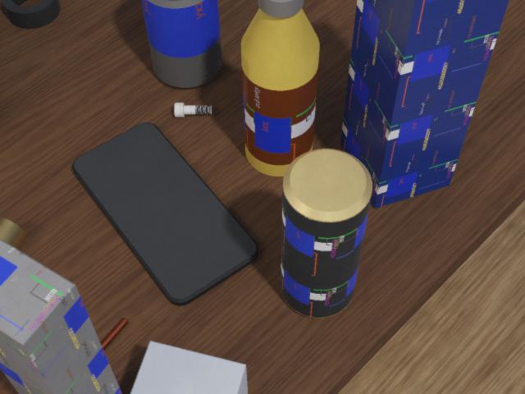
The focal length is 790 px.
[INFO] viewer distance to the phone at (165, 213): 60.3cm
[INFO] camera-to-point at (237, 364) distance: 48.9cm
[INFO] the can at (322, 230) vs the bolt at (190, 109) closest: the can
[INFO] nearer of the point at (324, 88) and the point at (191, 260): the point at (191, 260)
